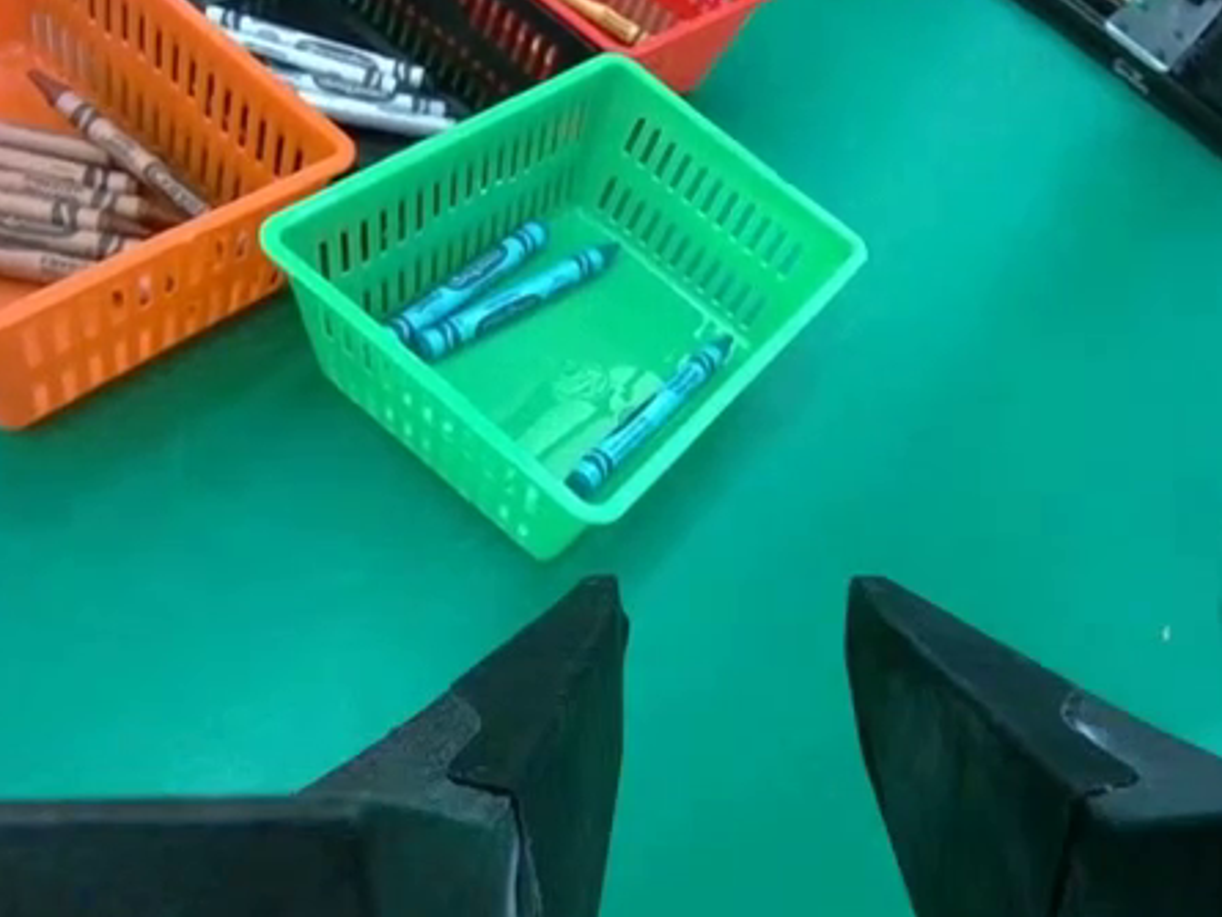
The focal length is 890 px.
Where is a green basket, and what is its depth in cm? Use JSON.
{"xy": [564, 311], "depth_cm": 30.7}
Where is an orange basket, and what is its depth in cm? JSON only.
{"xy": [15, 212], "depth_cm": 24.4}
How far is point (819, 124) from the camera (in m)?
0.431
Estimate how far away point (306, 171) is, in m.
0.227
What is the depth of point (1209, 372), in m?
0.433
